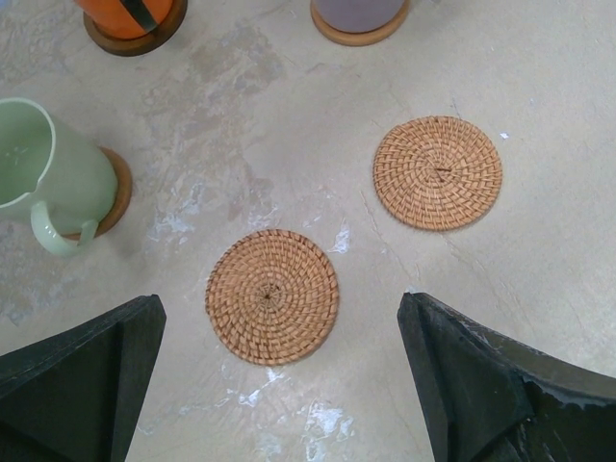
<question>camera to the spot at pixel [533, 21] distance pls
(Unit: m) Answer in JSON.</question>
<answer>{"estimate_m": 0.353}</answer>
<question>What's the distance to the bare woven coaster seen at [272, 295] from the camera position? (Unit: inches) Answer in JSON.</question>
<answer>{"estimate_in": 12.9}</answer>
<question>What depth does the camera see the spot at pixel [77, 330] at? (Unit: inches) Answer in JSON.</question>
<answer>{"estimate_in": 4.1}</answer>
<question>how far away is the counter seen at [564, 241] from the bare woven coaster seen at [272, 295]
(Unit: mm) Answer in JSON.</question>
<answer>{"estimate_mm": 224}</answer>
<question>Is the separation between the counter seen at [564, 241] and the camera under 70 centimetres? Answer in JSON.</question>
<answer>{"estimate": true}</answer>
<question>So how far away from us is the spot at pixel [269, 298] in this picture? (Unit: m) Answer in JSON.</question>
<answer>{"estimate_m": 0.328}</answer>
